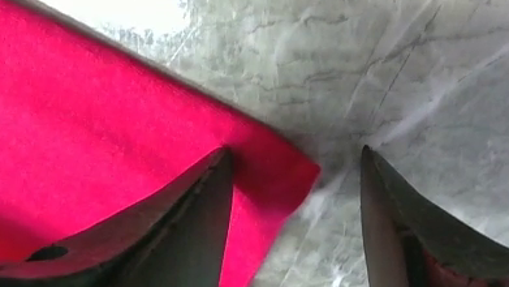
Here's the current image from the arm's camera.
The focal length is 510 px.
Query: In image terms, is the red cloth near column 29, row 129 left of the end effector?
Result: Yes.
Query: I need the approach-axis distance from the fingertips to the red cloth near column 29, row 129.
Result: Approx. 0.8 cm.
